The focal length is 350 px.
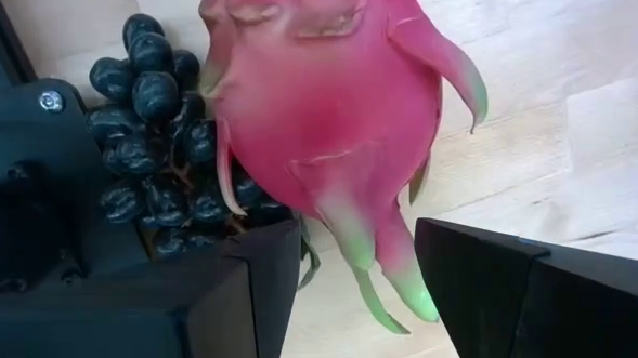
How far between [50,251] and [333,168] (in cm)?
13.7

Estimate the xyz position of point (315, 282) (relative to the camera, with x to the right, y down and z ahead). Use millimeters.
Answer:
(-2, 66, 223)

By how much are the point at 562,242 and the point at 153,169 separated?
0.839 ft

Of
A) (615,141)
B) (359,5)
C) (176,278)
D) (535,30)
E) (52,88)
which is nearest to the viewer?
(176,278)

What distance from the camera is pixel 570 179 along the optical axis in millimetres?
222

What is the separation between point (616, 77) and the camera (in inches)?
8.11

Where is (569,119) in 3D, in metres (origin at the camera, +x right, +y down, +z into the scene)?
(0.152, -0.036, 0.210)

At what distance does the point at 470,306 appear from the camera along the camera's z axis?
88mm

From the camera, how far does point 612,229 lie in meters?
0.237

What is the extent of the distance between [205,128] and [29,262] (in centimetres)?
9.0

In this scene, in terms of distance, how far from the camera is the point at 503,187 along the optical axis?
0.219 metres

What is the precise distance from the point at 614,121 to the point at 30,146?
32.0cm

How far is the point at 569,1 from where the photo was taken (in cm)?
19.1

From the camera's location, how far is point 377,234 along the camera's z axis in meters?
0.132

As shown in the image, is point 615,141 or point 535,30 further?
point 615,141

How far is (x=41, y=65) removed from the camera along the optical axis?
172mm

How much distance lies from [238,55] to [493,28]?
0.512 ft

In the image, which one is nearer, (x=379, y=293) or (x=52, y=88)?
(x=52, y=88)

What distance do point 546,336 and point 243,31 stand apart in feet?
0.334

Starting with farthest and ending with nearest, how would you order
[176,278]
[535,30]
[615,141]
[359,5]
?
[615,141] → [535,30] → [359,5] → [176,278]

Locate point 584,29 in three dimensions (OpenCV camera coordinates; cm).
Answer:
(15.1, -8.5, 19.6)

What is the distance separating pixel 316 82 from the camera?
0.325 ft

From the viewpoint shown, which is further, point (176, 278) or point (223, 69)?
point (223, 69)
